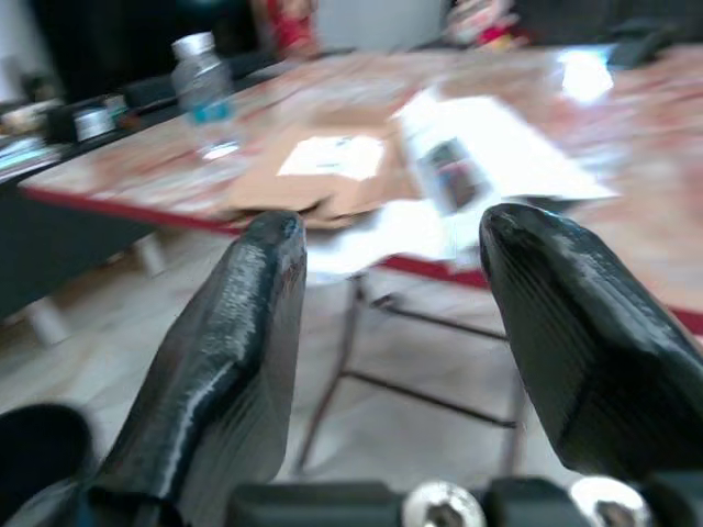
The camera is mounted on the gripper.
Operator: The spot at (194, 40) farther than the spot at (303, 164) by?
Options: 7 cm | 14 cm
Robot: 7 cm
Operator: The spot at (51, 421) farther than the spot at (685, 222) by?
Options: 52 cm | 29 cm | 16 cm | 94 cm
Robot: 52 cm
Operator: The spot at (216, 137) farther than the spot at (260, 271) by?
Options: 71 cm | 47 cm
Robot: 47 cm
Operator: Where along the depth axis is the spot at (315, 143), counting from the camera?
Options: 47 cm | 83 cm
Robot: 47 cm
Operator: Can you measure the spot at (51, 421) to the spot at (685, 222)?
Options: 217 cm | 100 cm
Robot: 100 cm
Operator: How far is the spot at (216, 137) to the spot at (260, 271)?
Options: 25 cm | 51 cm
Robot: 51 cm
